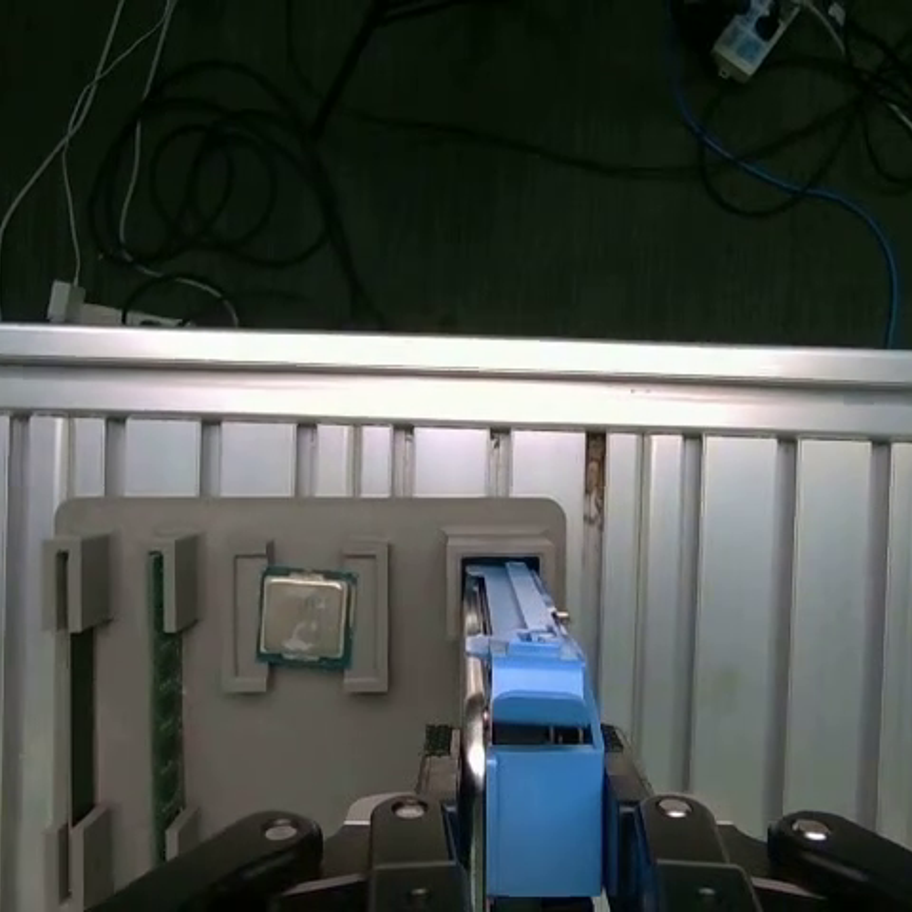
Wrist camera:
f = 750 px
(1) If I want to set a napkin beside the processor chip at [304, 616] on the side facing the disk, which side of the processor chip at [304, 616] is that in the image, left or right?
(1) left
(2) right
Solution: (2) right
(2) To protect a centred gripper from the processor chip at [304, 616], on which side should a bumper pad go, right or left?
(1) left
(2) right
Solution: (1) left
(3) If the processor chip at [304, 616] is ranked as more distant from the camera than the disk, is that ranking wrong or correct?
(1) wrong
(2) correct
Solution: (2) correct
